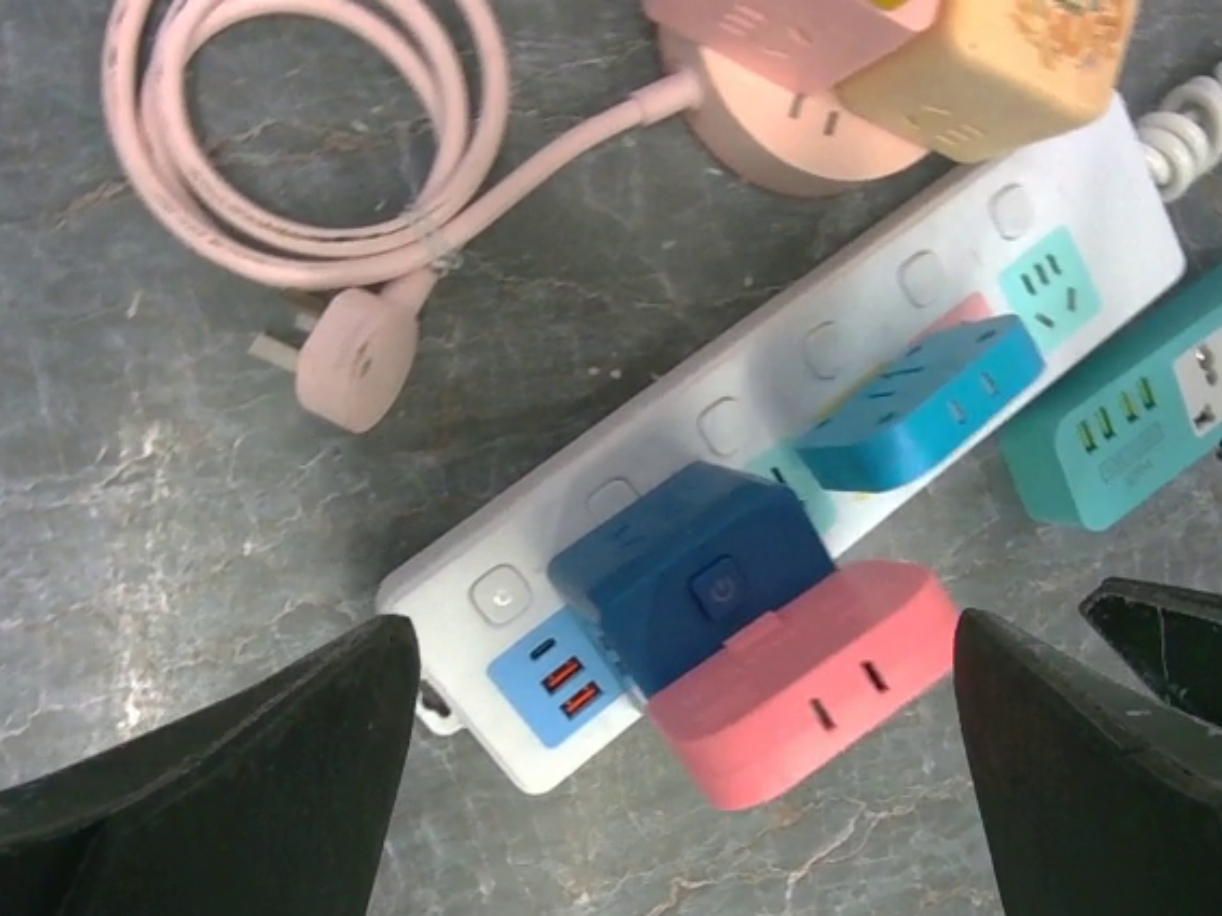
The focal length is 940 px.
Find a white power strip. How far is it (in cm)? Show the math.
Pixel: (1037, 238)
Edges: (719, 339), (863, 536)
Size in the image = √((863 - 719)² + (536 - 339)²) = 244 px
Real size ≈ 8.1 cm
Depth = focal length · real size / size in the image = 940 · 8.1 / 244 = 31.2 cm
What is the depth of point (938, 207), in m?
0.30
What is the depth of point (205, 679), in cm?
27.0
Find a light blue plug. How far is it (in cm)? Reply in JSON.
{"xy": [1195, 367], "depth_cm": 35.1}
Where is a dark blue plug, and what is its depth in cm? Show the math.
Pixel: (707, 554)
Edges: (599, 629), (795, 495)
Size in the image = √((795 - 599)² + (629 - 495)²) = 237 px
Real size ≈ 5.8 cm
Depth = focal length · real size / size in the image = 940 · 5.8 / 237 = 23.0 cm
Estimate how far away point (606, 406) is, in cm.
30.2
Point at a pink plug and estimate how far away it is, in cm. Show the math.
Pixel: (841, 656)
Edges: (685, 769), (939, 583)
Size in the image = √((939 - 685)² + (769 - 583)²) = 315 px
Real size ≈ 6.2 cm
Depth = focal length · real size / size in the image = 940 · 6.2 / 315 = 18.5 cm
